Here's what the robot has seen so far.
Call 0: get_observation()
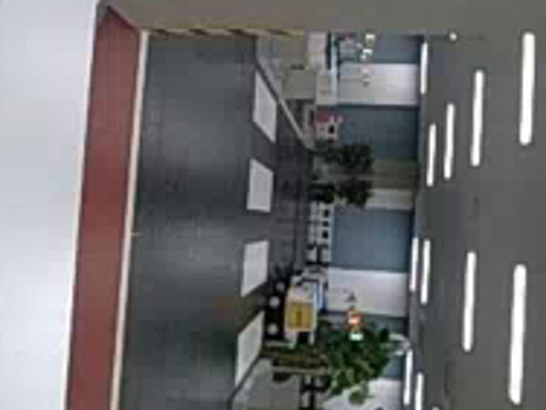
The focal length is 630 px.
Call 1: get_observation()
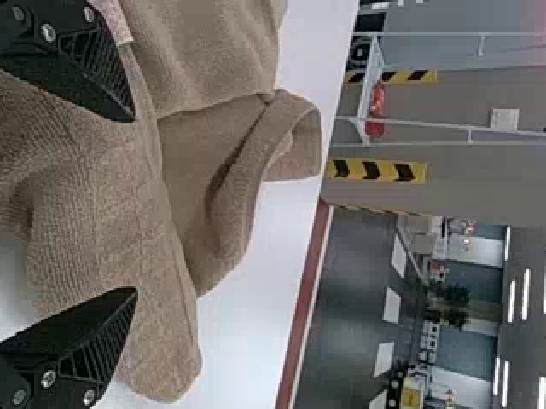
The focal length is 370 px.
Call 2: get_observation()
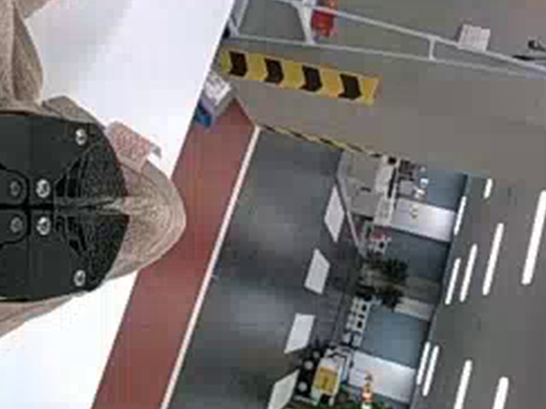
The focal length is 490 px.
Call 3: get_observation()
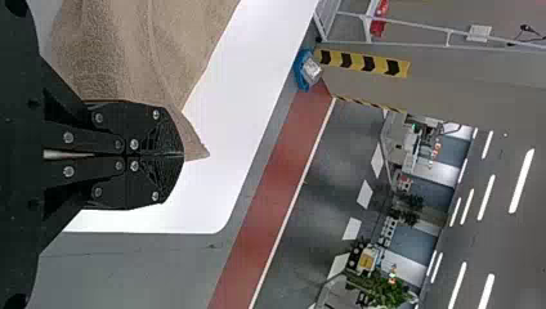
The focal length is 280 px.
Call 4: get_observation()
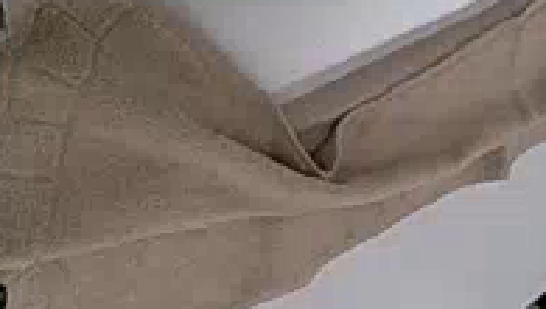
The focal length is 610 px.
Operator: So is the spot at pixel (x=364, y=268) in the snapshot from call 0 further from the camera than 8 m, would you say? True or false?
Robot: true
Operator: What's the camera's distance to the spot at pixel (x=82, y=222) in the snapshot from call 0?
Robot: about 2.6 m
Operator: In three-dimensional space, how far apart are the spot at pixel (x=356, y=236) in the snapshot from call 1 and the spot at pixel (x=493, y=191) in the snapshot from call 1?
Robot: about 2.1 m
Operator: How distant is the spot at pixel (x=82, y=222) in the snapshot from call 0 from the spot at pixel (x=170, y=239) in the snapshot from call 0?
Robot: about 1.4 m
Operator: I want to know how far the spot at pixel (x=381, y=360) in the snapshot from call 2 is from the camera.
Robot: about 14.2 m
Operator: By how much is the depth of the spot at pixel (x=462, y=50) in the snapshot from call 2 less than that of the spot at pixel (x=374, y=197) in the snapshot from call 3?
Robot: 6.5 m
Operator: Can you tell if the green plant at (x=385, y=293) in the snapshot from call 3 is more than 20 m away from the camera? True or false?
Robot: false
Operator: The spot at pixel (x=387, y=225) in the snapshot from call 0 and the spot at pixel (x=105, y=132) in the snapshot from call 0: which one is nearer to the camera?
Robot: the spot at pixel (x=105, y=132) in the snapshot from call 0
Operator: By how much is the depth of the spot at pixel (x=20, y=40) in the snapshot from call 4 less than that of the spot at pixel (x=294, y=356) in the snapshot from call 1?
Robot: 2.6 m
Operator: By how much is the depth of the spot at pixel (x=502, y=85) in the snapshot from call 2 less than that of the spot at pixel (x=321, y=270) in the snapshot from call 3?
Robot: 3.4 m
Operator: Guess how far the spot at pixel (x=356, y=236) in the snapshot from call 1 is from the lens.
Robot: about 4.1 m
